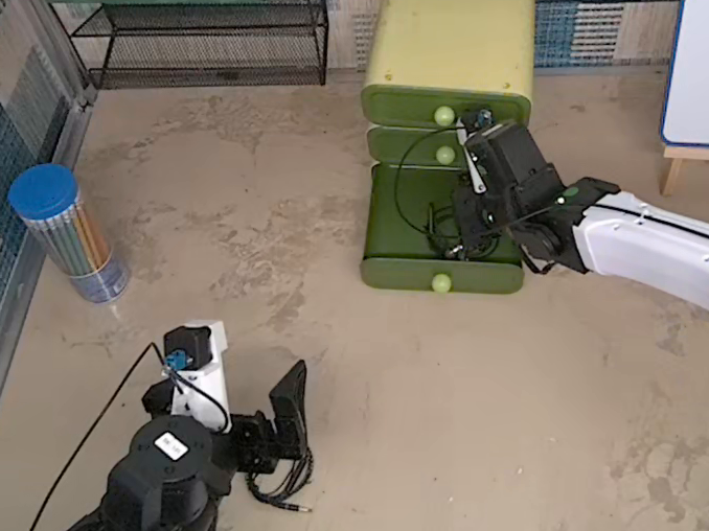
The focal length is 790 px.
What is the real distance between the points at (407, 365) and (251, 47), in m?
0.552
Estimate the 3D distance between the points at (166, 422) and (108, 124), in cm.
71.0
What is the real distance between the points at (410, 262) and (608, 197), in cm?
33.0
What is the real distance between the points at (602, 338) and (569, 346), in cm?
4.1
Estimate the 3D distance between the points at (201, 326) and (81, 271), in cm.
34.6
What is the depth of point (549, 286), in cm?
100.2
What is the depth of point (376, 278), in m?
0.979
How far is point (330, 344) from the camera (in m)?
0.957
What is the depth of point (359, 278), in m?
0.985
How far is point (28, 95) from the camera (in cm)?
113.2
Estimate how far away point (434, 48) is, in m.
0.961
